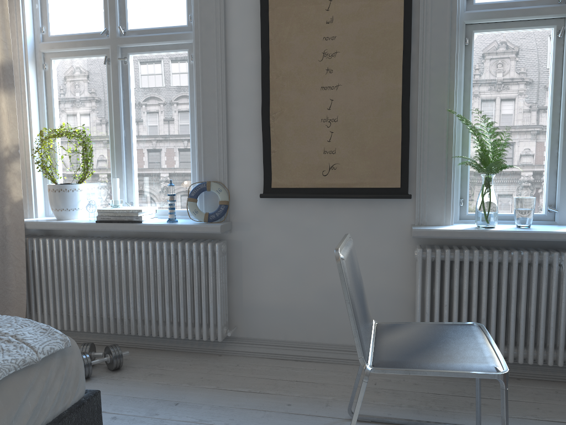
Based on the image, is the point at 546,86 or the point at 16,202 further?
the point at 16,202

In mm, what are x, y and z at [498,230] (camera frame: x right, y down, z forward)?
(994, 41, 2262)

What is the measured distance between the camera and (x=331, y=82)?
249 cm

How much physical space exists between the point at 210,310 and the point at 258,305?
0.27 metres

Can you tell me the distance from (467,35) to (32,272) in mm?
2734

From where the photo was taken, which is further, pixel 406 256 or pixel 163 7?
pixel 163 7

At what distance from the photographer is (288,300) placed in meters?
2.71

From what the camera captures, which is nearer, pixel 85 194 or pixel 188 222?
pixel 188 222

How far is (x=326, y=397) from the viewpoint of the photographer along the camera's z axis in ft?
7.39

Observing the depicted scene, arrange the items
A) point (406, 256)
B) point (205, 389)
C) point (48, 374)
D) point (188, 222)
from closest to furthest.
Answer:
point (48, 374) → point (205, 389) → point (406, 256) → point (188, 222)

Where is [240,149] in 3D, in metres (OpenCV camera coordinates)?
(-0.23, -0.39, 2.67)

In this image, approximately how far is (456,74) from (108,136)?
2.00 m

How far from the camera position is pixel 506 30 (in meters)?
2.42

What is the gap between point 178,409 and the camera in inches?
84.3

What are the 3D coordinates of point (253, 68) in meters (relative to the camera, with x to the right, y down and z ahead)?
(-0.15, -0.81, 2.61)

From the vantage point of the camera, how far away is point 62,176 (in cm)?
295

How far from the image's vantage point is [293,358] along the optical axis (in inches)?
105

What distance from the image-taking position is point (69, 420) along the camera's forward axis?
148cm

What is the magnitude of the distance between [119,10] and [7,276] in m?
1.67

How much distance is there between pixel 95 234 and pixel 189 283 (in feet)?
2.34

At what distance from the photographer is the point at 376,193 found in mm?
2506

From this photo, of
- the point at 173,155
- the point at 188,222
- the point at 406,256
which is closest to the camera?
the point at 406,256

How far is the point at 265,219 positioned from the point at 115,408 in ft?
3.87
